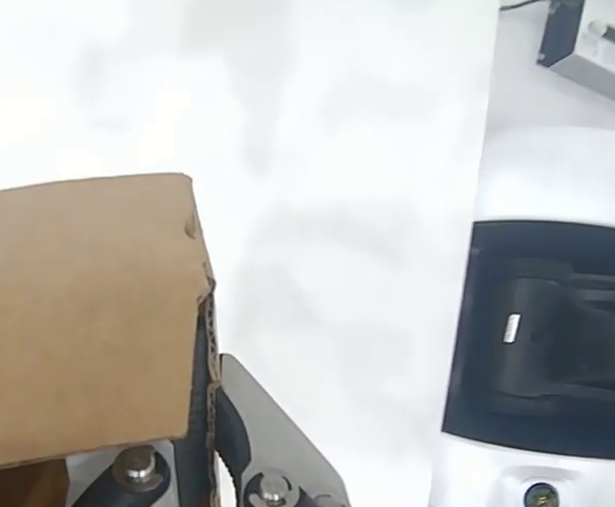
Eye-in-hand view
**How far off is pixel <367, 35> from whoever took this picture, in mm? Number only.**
365

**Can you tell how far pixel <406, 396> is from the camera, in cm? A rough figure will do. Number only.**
35

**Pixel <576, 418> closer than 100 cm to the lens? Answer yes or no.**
yes

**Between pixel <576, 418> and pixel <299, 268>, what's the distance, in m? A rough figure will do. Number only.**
0.58

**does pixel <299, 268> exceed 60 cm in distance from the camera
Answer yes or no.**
no

